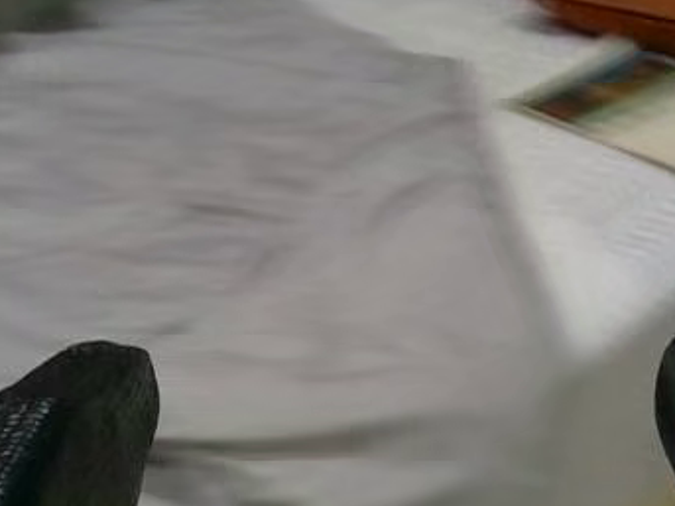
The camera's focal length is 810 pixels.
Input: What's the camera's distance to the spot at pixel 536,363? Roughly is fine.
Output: 51 centimeters.
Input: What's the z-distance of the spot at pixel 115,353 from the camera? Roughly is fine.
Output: 10 centimeters.
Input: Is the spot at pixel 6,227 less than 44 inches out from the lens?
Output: Yep.
